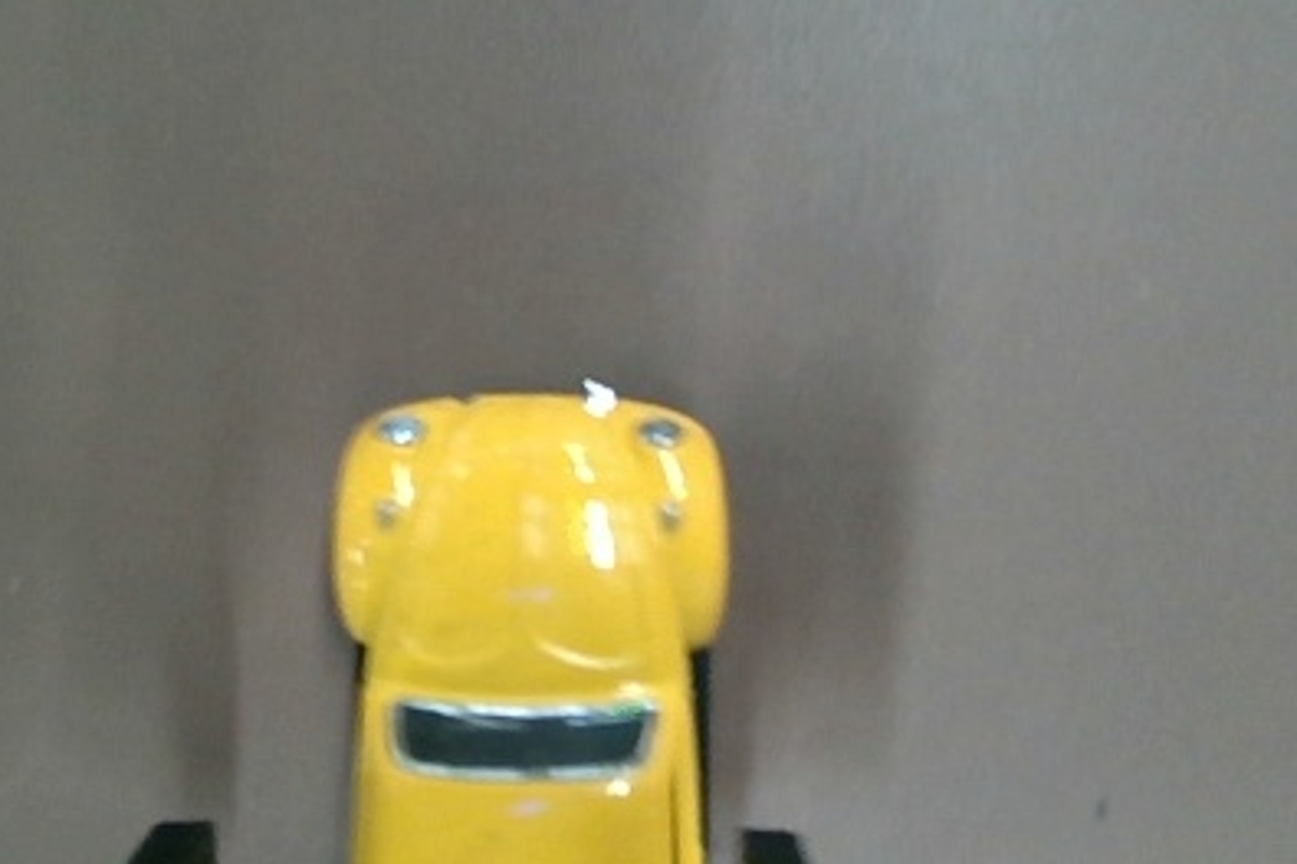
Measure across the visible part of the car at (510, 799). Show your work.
Actual size ≈ 3.9 cm
Endpoints: (352, 799), (704, 799)
Size in the image = 704 - 352 = 352 px
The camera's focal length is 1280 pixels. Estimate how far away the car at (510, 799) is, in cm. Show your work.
Depth = focal length * actual size / size in the image = 1280 * 3.9 / 352 = 14.2 cm
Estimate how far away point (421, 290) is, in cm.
16.8
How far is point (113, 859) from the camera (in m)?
0.17
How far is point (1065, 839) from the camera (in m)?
0.17
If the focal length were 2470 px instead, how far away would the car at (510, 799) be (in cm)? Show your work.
Depth = focal length * actual size / size in the image = 2470 * 3.9 / 352 = 27.4 cm
